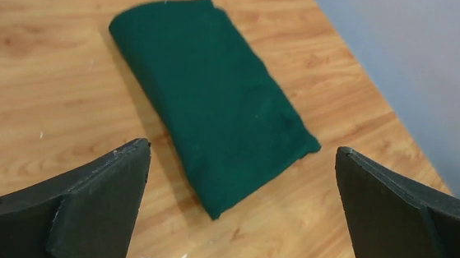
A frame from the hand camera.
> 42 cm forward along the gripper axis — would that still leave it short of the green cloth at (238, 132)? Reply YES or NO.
NO.
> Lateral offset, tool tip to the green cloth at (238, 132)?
Left 0.8 cm.
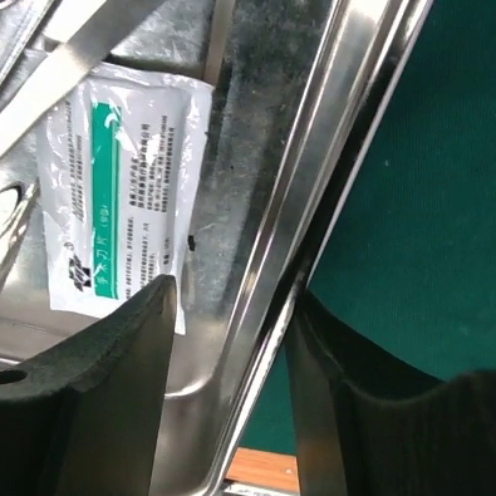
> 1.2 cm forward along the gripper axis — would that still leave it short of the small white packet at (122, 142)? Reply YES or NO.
YES.
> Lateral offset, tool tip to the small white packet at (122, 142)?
Left 3.0 cm.
